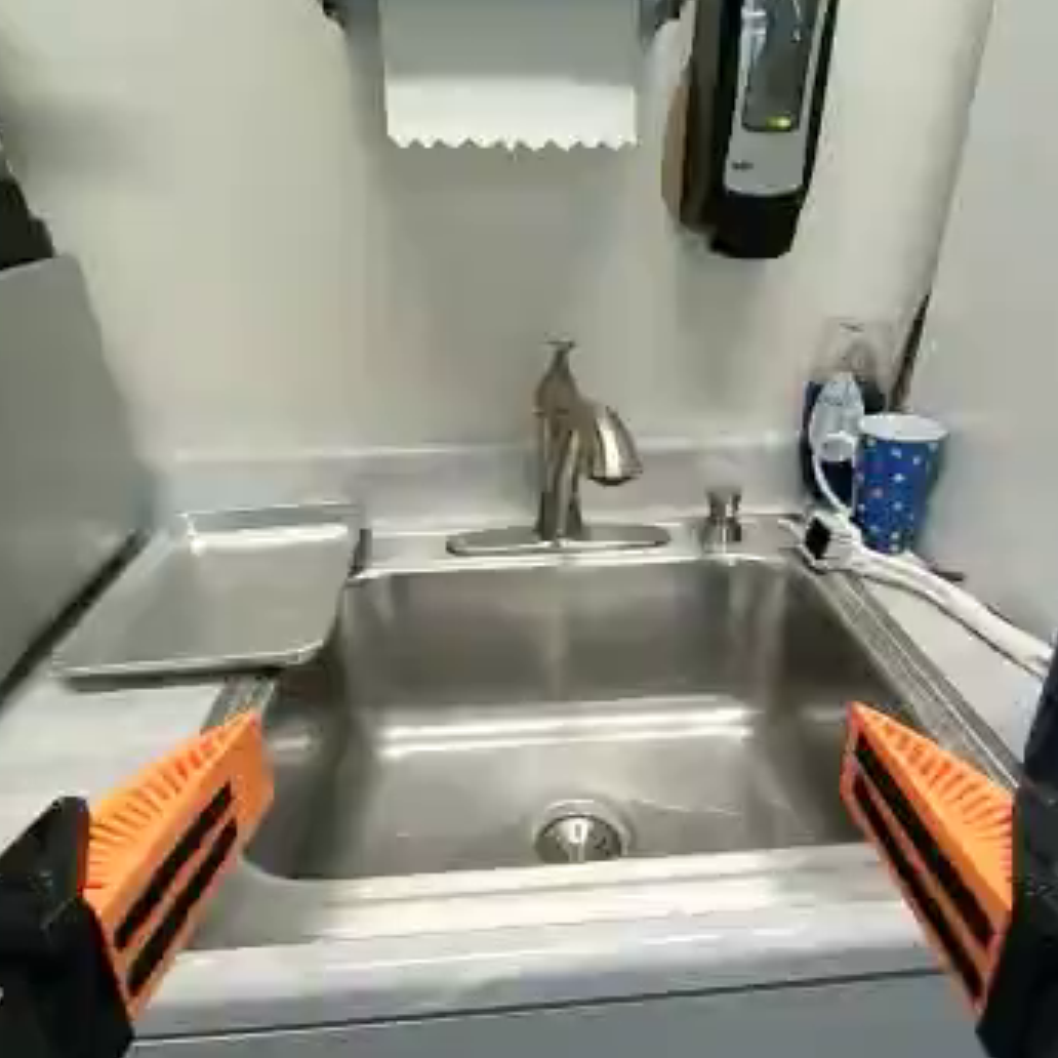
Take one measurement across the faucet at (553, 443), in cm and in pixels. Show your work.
Actual size: about 21.3 cm
Opposite edges: (550, 358), (558, 549)
Size in pixels = sqrt((558 - 550)^2 + (549 - 358)^2) = 191 px
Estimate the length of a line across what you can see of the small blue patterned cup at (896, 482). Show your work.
Actual size: about 7.6 cm
Opposite edges: (856, 471), (927, 491)
Size in pixels = sqrt((927 - 856)^2 + (491 - 471)^2) = 74 px
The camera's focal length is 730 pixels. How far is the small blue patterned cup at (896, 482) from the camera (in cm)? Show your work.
Distance = focal length * actual size / size in pixels = 730 * 7.6 / 74 = 75.0 cm
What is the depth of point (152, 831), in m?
0.132
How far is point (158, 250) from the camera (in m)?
0.777
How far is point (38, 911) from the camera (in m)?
0.107
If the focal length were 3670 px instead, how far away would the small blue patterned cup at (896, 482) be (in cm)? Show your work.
Distance = focal length * actual size / size in pixels = 3670 * 7.6 / 74 = 376.9 cm
